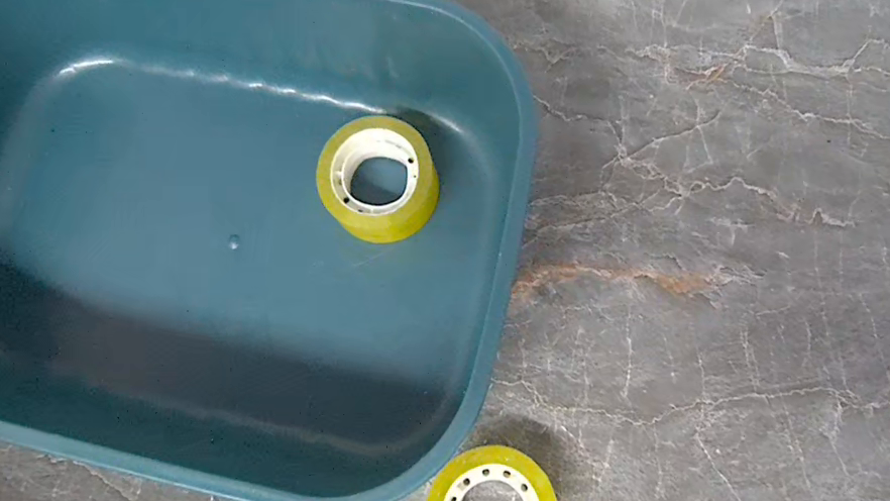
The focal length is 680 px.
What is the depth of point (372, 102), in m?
0.294
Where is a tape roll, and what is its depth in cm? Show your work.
Pixel: (382, 136)
Edges: (358, 119), (395, 242)
Size in the image = sqrt((395 - 358)^2 + (242 - 119)^2) = 128 px
Real size ≈ 5.0 cm
Distance from the camera = focal length * real size / size in the image = 680 * 5.0 / 128 = 26.6 cm
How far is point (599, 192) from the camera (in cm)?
28.5
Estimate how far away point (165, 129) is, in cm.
30.0
